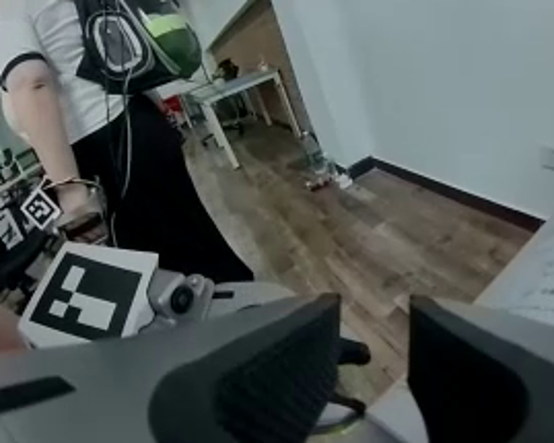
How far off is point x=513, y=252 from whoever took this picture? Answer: 39in
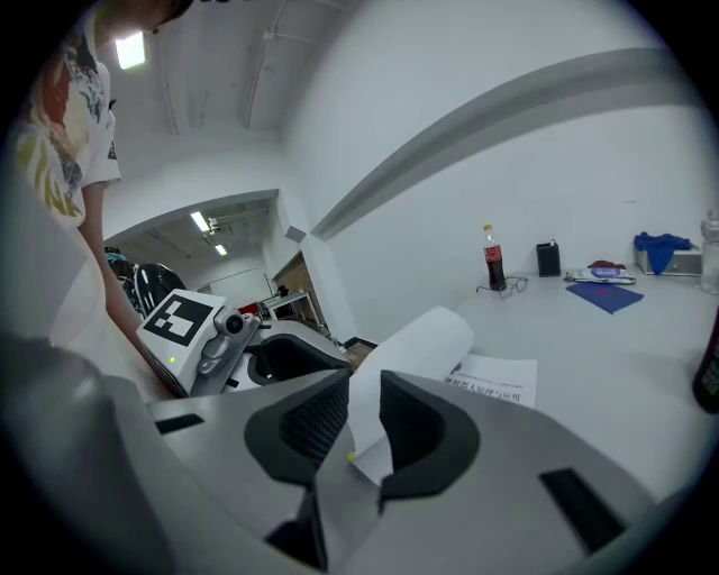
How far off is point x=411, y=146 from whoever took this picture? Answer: 27in
